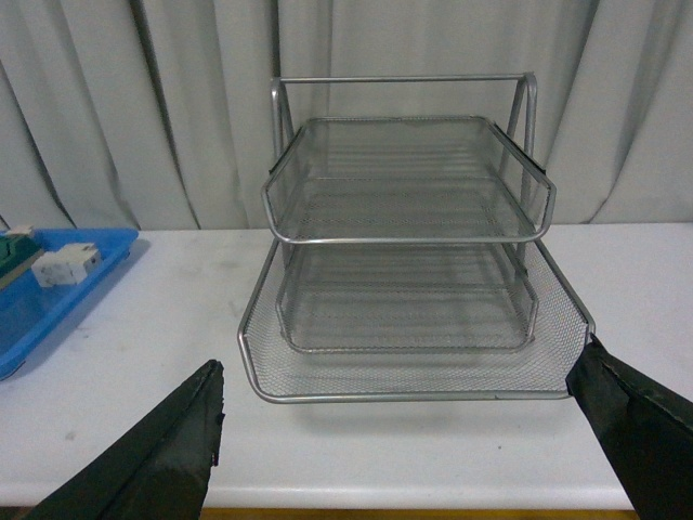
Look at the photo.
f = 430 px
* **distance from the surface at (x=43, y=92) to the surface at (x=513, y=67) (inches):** 25.3
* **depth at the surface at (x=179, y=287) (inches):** 23.1
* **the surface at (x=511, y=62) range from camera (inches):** 22.3
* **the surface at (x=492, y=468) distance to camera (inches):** 13.9
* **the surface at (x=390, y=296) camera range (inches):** 21.8
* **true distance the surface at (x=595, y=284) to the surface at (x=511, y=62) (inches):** 12.4
